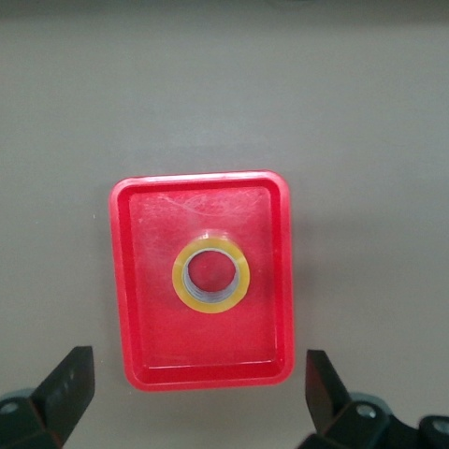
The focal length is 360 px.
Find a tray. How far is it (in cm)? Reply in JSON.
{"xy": [199, 376], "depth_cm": 57.0}
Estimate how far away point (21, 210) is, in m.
0.559
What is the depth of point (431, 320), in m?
0.587
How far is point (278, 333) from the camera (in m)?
0.581
